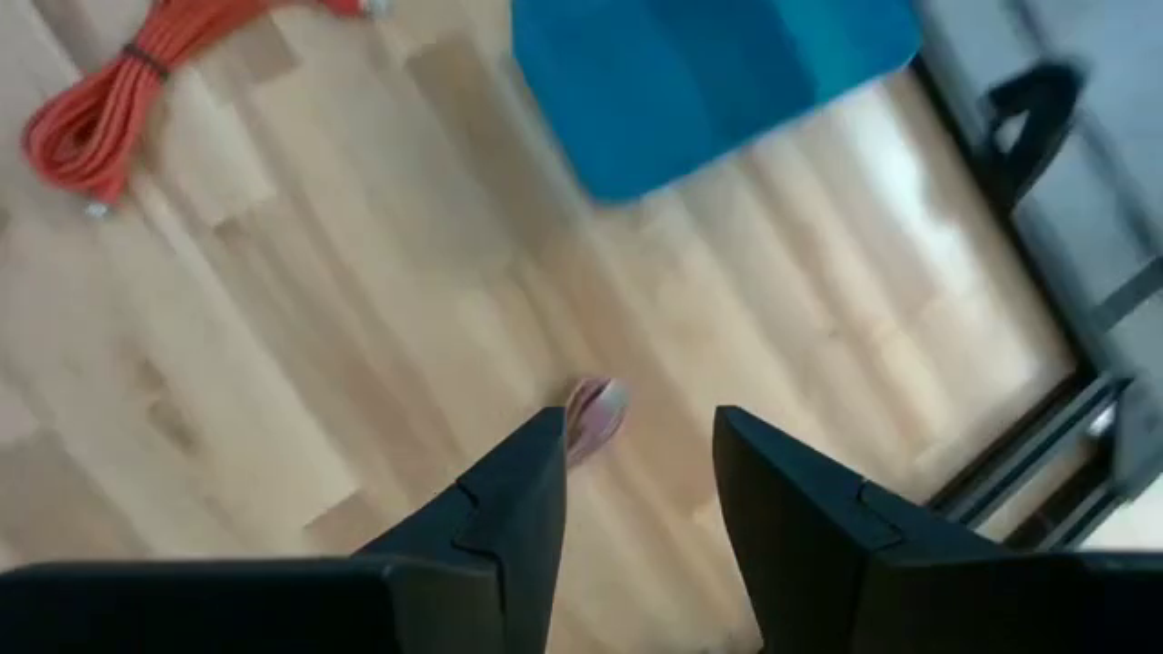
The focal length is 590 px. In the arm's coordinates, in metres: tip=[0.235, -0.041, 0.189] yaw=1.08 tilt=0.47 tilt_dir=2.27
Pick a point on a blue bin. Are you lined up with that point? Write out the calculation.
Blue bin: pixel (707, 73)
Going straight down, the gripper lands at: (539, 392)
Error right in the picture ≈ 0.094 m
Error up in the picture ≈ 0.183 m
Picture right, in the arm's axes = (cos(yaw), sin(yaw)) = (cos(1.08), sin(1.08)) = (0.471, 0.882)
Picture up, in the arm's axes = (-sin(yaw), cos(yaw)) = (-0.882, 0.471)
Move = error right · picture right + error up · picture up = 0.094 · (0.471, 0.882) + 0.183 · (-0.882, 0.471) = (-0.117, 0.169) m
New position = tip + move = (0.235, -0.041) + (-0.117, 0.169) = (0.118, 0.128) m
Length of the move = √((-0.117)² + 0.169²) = 0.206 m
Lined up (within 0.02 m)? 0.206 ≥ 0.02, so no
